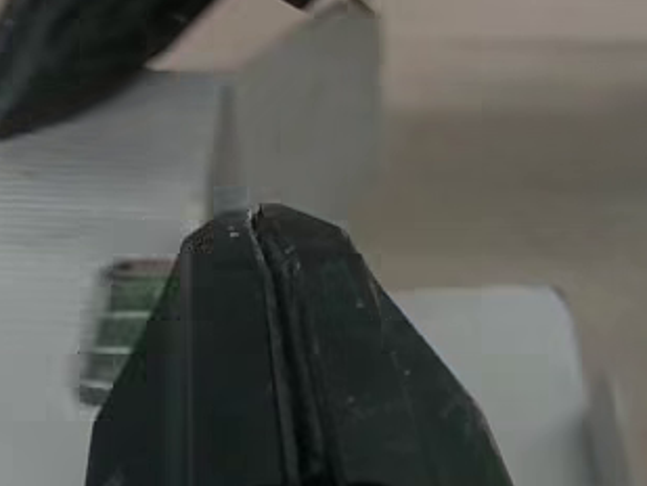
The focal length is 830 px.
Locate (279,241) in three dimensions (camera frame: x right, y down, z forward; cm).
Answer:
(-0.4, 0.0, 8.1)

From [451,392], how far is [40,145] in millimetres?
121

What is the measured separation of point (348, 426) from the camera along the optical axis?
0.062m

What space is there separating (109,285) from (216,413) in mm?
82

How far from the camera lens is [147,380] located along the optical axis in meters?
0.065

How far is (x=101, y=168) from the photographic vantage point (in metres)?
0.158

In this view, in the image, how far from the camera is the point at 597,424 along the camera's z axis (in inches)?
8.45

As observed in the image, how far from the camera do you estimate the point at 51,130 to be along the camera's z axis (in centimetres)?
16.7

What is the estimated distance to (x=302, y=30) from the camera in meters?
0.198

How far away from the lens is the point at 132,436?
0.200ft

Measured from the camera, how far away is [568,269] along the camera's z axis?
25.0cm

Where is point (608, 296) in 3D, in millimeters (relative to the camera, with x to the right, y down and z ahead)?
(78, 14, 243)

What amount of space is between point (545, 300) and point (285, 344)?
186mm

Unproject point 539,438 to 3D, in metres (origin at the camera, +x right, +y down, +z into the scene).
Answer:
(0.052, 0.047, 0.212)

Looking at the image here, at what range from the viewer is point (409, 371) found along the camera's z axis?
2.70 inches

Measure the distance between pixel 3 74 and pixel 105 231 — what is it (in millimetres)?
45
